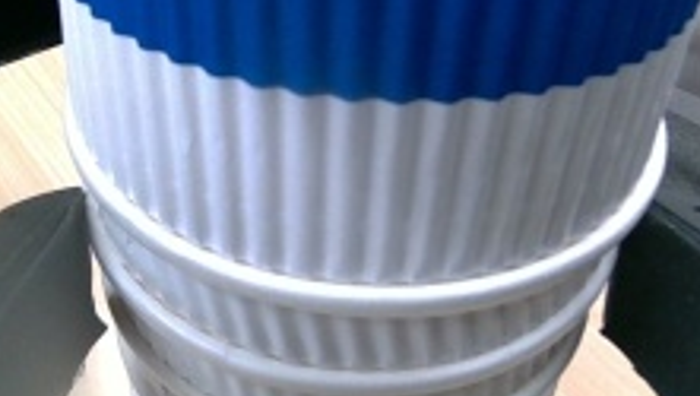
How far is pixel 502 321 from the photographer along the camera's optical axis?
2.59 inches

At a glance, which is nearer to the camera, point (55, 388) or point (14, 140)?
point (55, 388)

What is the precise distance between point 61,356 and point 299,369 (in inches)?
1.29

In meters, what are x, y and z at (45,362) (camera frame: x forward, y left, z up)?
(0.075, 0.034, -0.019)

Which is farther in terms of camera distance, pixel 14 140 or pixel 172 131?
pixel 14 140

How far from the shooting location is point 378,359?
2.53 inches

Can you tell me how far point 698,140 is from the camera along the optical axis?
5.173ft

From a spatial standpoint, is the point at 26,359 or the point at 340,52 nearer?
the point at 340,52

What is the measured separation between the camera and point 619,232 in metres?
0.068

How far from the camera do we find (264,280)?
0.059 m

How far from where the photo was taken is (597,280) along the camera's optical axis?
0.239 ft

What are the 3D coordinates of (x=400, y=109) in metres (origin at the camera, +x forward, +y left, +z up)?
(0.050, -0.004, 0.006)

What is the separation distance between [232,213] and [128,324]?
2.9 centimetres

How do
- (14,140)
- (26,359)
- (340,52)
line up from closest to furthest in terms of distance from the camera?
1. (340,52)
2. (26,359)
3. (14,140)

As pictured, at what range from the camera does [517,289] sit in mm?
62

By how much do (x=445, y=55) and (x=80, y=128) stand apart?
3.8 centimetres

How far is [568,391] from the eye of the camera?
1.211 feet

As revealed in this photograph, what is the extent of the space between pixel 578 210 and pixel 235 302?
0.031 metres

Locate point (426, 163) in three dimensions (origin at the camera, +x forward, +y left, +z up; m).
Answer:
(0.053, -0.006, 0.003)

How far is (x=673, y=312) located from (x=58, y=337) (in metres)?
0.073

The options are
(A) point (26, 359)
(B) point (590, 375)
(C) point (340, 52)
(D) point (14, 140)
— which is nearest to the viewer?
(C) point (340, 52)

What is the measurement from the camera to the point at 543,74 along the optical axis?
5.1 centimetres
